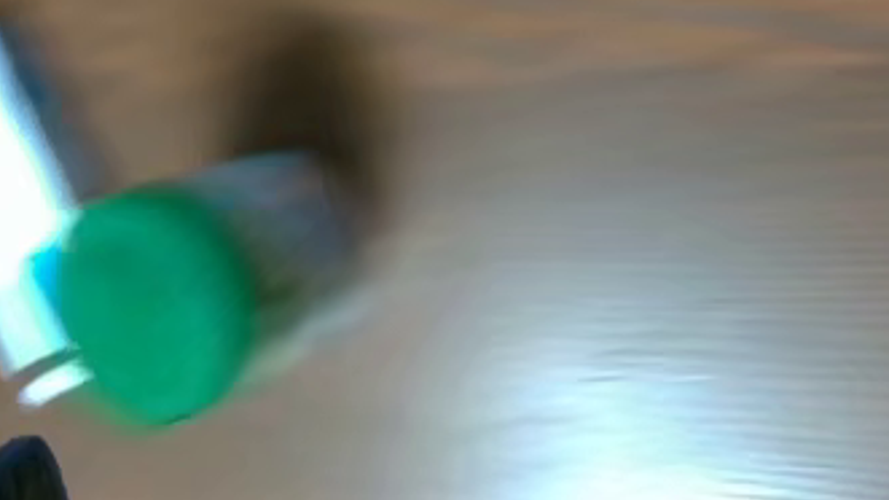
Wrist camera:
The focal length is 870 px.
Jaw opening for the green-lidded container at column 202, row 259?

About 6.0 cm, judging by the image.

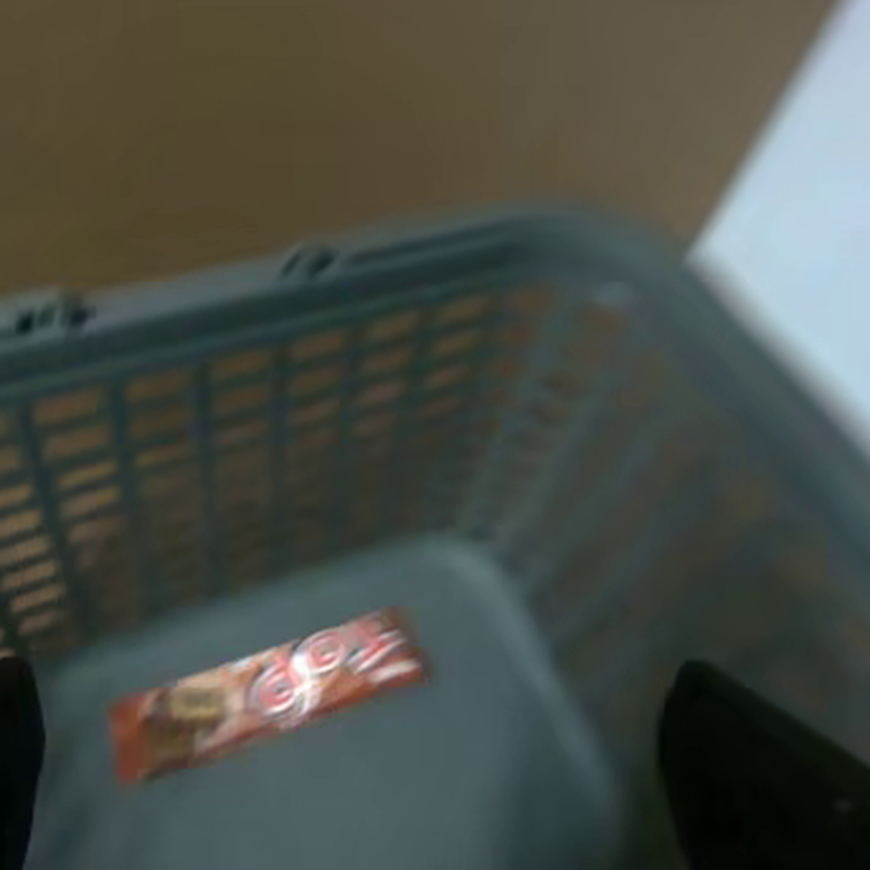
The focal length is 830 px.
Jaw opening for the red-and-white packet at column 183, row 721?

About 4.5 cm, judging by the image.

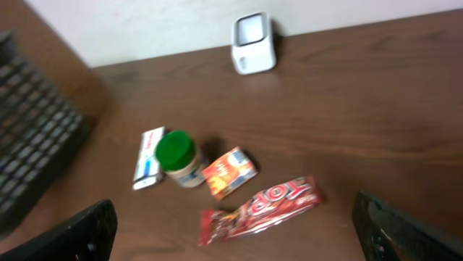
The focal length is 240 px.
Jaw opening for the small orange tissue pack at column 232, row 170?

About 5.3 cm, judging by the image.

